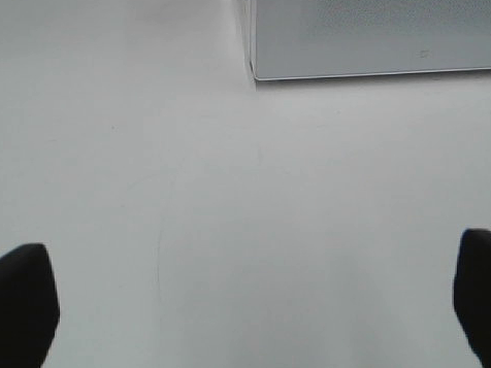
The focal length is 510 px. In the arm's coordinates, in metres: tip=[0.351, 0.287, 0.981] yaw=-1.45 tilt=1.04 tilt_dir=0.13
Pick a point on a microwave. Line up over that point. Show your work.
Microwave: at (333, 9)
Going straight down, the gripper lands: below the picture
Gap right in the picture ~ 0.076 m
Gap up in the picture ~ 0.370 m
Picture right, in the arm's axes = (cos(yaw), sin(yaw)) = (cos(-1.45), sin(-1.45)) = (0.121, -0.993)
Picture up, in the arm's axes = (-sin(yaw), cos(yaw)) = (0.993, 0.121)
Move = gap right * picture right + gap up * picture up = 0.076 * (0.121, -0.993) + 0.370 * (0.993, 0.121) = (0.377, -0.031) m
New position = tip + move = (0.351, 0.287) + (0.377, -0.031) = (0.728, 0.256) m
Distance to move = sqrt(0.377**2 + (-0.031)**2) = 0.378 m
Lined up before the move (within 0.02 m)? 0.378 >= 0.02, so no
